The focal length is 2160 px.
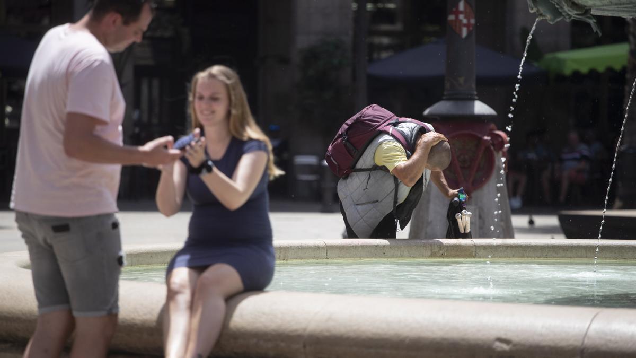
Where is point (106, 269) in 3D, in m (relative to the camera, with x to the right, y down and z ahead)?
(-0.72, 0.31, 7.36)

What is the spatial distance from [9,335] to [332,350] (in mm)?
1768

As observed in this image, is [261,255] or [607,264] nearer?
[261,255]

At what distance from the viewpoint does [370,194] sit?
13.9 m

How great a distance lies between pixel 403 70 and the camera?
117ft

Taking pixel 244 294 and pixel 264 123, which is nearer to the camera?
pixel 244 294

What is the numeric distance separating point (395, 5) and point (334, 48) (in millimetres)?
5733

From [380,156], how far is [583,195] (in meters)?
27.6

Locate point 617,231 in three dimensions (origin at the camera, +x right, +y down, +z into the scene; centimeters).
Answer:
(267, 47, 1919)

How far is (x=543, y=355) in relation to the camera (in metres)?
7.02

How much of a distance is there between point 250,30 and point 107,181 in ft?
134

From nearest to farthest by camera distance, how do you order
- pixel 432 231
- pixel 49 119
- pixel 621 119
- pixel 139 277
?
pixel 49 119, pixel 139 277, pixel 432 231, pixel 621 119

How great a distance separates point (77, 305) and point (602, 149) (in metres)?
34.6

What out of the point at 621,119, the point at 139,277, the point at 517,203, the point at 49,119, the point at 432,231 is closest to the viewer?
the point at 49,119

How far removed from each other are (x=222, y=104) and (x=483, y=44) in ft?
128

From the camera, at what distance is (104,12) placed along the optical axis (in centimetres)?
742

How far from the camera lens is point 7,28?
4584 centimetres

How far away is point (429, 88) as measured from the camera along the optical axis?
45.9 m

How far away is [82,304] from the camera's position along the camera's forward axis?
290 inches

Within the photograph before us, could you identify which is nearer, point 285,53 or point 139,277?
point 139,277

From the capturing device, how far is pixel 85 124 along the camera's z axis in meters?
7.02

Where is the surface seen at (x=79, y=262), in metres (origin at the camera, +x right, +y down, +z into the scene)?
(-0.80, 0.28, 7.28)

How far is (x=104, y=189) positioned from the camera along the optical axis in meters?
7.40
